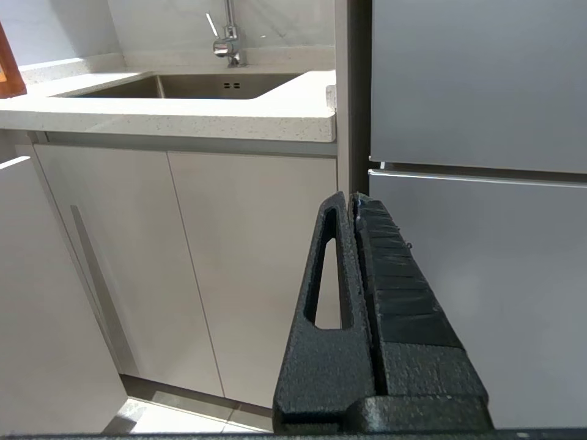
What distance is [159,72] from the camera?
117.5 cm

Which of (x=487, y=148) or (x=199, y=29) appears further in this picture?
(x=199, y=29)

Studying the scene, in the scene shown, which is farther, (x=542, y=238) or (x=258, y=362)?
(x=258, y=362)

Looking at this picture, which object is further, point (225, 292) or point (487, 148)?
point (225, 292)

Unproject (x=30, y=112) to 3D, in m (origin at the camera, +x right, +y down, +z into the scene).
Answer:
(-0.479, -0.196, 0.741)

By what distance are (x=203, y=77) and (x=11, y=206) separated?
2.007 ft

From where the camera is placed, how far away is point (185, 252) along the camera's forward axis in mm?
814

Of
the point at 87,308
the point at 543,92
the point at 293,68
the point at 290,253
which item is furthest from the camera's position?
the point at 293,68

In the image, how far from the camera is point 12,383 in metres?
0.748

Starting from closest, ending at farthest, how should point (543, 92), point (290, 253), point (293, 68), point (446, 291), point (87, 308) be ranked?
point (543, 92) → point (446, 291) → point (290, 253) → point (87, 308) → point (293, 68)

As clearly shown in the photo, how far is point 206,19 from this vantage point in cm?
112.6

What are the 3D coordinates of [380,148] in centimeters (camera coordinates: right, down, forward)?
(11.5, -9.6, 51.6)

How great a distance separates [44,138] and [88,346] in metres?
0.457

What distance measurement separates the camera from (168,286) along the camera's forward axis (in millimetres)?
882

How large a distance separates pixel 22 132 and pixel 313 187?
0.596m

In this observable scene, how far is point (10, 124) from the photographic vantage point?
77.4 centimetres

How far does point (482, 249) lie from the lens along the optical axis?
1.712ft

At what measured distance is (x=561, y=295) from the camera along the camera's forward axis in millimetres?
508

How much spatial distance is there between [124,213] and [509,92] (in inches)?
28.19

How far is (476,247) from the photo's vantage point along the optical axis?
0.524 meters

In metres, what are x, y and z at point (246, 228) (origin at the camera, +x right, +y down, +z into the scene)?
(-0.087, 0.015, 0.735)

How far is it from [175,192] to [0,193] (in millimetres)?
283

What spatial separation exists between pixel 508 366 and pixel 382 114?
44.0 centimetres
